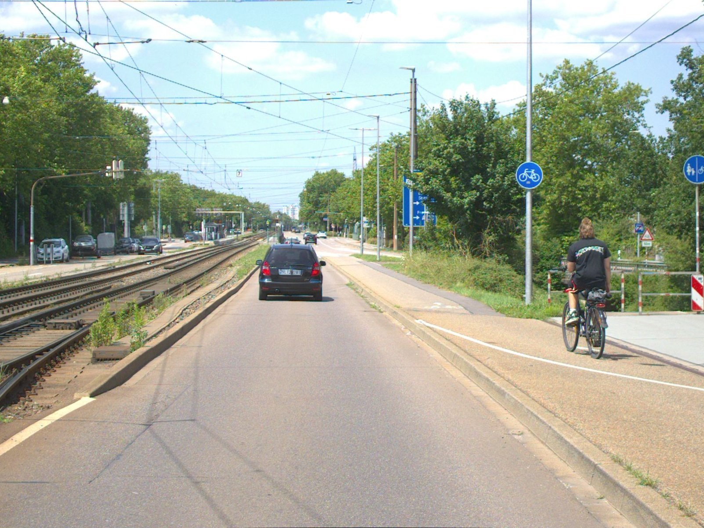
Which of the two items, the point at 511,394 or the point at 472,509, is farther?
the point at 511,394

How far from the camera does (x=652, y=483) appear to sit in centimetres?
861

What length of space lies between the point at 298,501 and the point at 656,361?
38.1ft

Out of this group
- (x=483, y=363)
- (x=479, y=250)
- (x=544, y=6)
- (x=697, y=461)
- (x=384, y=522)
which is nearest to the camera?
(x=384, y=522)

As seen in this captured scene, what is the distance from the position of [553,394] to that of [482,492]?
4871 millimetres

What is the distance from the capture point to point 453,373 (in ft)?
58.8

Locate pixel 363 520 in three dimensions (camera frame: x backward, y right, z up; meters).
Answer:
(-8.21, 0.06, -1.39)

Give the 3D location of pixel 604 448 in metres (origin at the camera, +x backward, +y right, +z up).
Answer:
(-10.30, 1.73, -1.25)

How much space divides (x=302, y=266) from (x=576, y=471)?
30450 mm

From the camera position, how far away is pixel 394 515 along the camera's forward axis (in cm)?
835

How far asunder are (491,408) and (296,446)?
10.9 ft

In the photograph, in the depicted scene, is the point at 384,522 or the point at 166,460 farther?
the point at 166,460

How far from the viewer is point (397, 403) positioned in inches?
571

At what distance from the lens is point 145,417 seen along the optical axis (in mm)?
13015

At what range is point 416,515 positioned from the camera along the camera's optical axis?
8.38 metres

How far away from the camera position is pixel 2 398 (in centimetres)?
1344

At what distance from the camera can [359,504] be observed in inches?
342

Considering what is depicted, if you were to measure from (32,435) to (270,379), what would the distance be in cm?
606

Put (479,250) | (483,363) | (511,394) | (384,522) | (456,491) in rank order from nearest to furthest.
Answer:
(384,522) → (456,491) → (511,394) → (483,363) → (479,250)

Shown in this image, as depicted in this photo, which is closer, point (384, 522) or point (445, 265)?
point (384, 522)

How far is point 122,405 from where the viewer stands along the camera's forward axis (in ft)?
45.4

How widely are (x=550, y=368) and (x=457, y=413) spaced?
12.4ft

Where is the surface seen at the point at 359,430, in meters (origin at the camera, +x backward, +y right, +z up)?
(-12.21, 0.06, -1.34)
